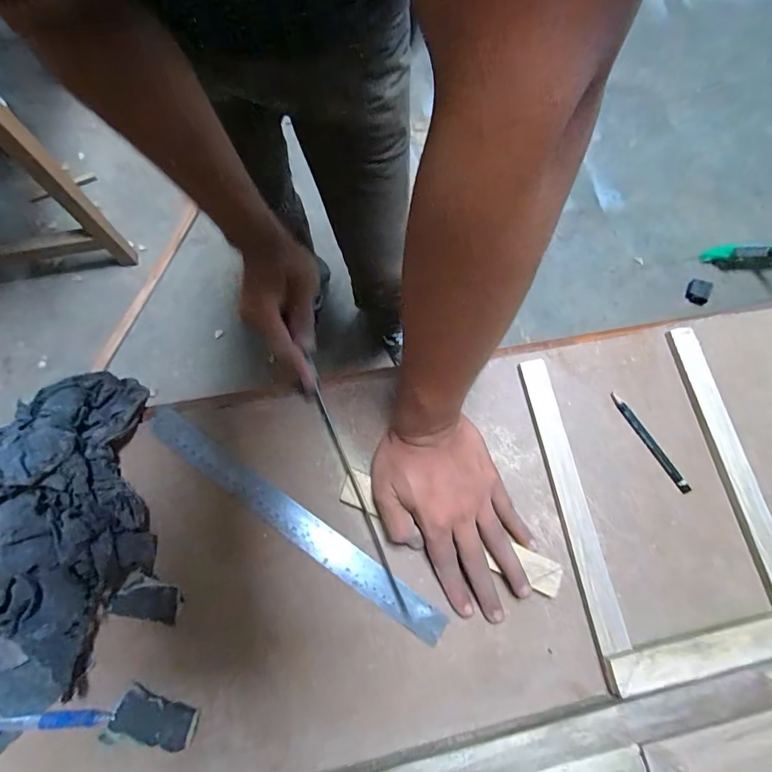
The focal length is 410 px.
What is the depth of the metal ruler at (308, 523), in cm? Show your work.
Edge pixels: (151, 415), (441, 634)
Actual size across the line of sight ≈ 33.1 cm
Size in pixels = √((441 - 151)² + (634 - 415)²) = 363 px
Distance = focal length · actual size / size in pixels = 410 · 33.1 / 363 = 37.4 cm
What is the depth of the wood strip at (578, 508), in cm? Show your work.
Edge pixels: (528, 361), (618, 654)
Actual size across the line of sight ≈ 28.4 cm
Size in pixels = √((618 - 528)² + (654 - 361)²) = 307 px
Distance = focal length · actual size / size in pixels = 410 · 28.4 / 307 = 37.9 cm
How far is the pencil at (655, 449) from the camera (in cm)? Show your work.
Edge pixels: (612, 393), (688, 492)
Actual size across the line of sight ≈ 12.2 cm
Size in pixels = √((688 - 612)² + (492 - 393)²) = 125 px
Distance = focal length · actual size / size in pixels = 410 · 12.2 / 125 = 40.0 cm
